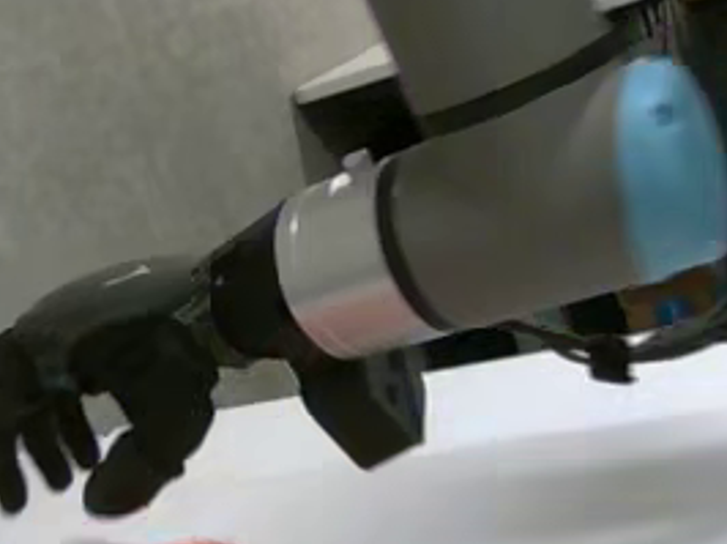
**Question:** In terms of distance to the camera, which is greater: the spot at (411, 176) or the spot at (31, 151)?
**Answer:** spot at (31, 151)

**Question:** In terms of distance to the camera, which is greater: the spot at (228, 168) or the spot at (520, 23)?
**Answer:** spot at (228, 168)

**Question:** In terms of distance to the camera, which is greater: the spot at (556, 411) or the spot at (86, 110)?
**Answer:** spot at (86, 110)

**Question:** For this image, determine the depth of the spot at (438, 452). I need it in cm. Number only.
**Answer:** 62.6

**Question:** Give the 3D distance separating the spot at (411, 176) and the spot at (520, 23). I need it in cm. Number only.
**Answer:** 5.7

**Question:** For the log: distance between the spot at (438, 452) and the spot at (31, 151)? I need it in cm. Number only.
**Answer:** 66.4

